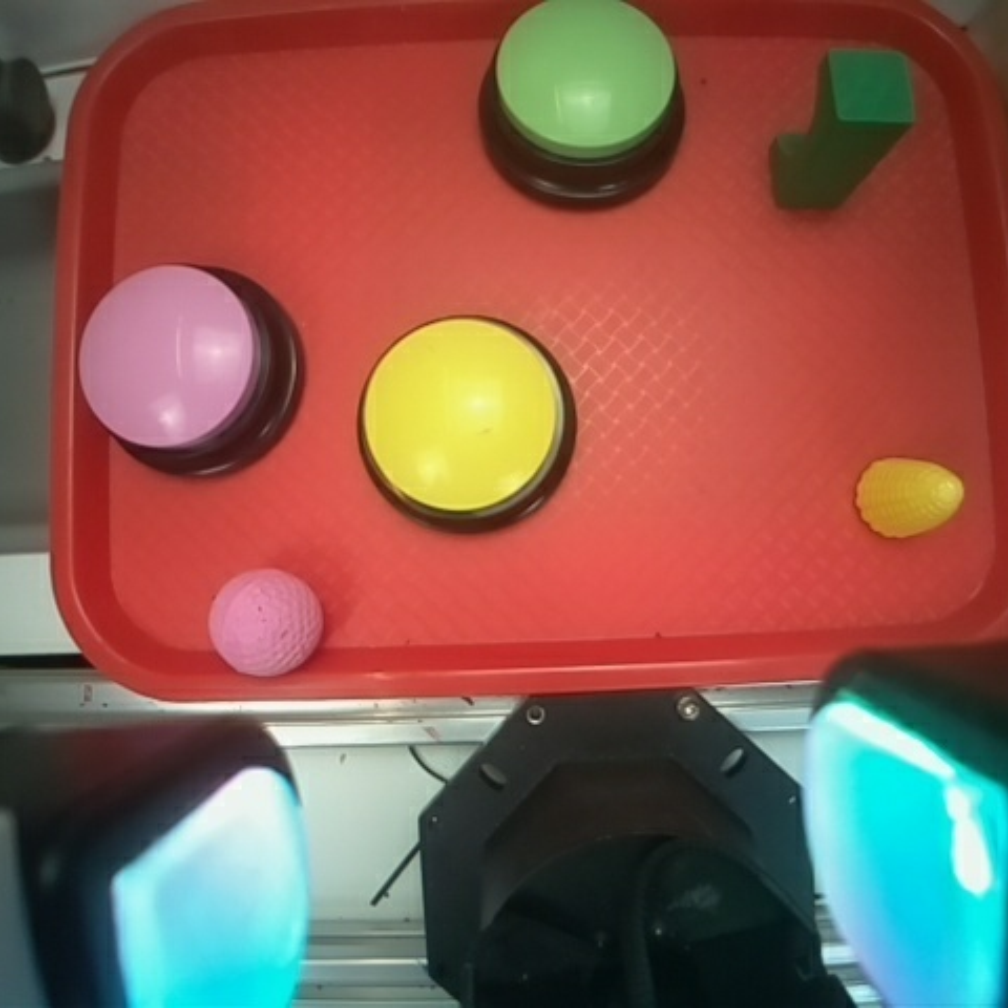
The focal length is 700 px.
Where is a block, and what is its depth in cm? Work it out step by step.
Pixel: (843, 133)
Edges: (797, 209), (893, 51)
Apparent span = √((893 − 797)² + (209 − 51)²) = 185 px
Physical span ≈ 6.9 cm
Distance from the camera = focal length × physical span ÷ apparent span = 700 × 6.9 ÷ 185 = 26.1 cm
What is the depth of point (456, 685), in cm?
27.5
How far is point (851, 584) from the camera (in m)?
0.291
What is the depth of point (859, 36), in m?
0.305
